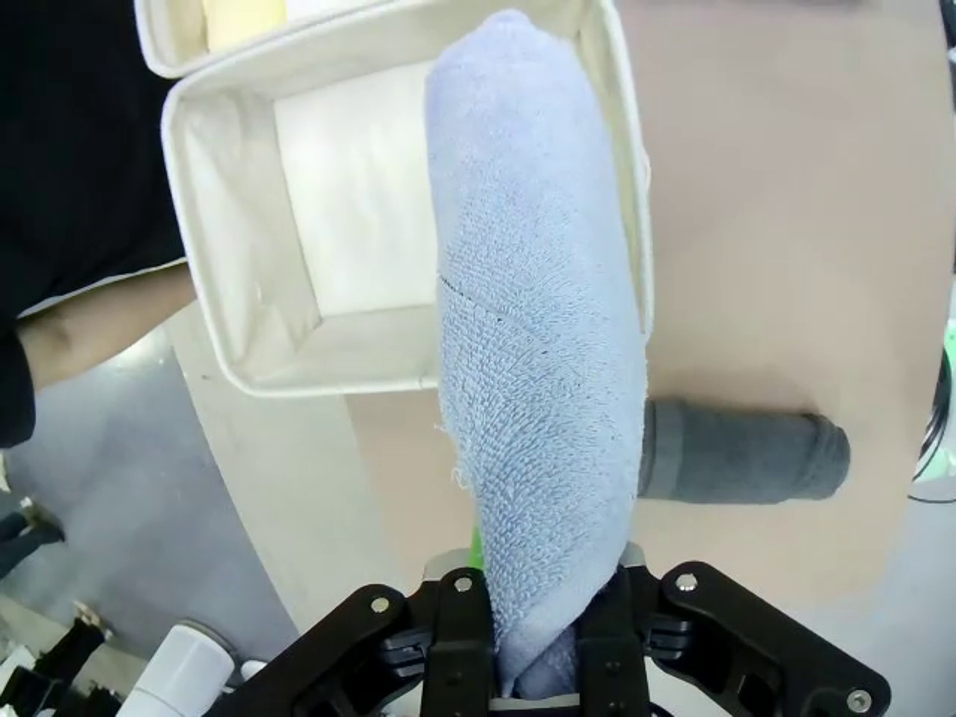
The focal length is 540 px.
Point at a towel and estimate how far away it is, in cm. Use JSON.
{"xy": [542, 387], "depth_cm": 11.5}
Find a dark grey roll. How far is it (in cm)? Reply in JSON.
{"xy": [705, 454], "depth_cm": 39.8}
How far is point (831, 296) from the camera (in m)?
0.39
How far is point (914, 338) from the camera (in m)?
0.38
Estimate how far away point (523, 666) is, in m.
0.09
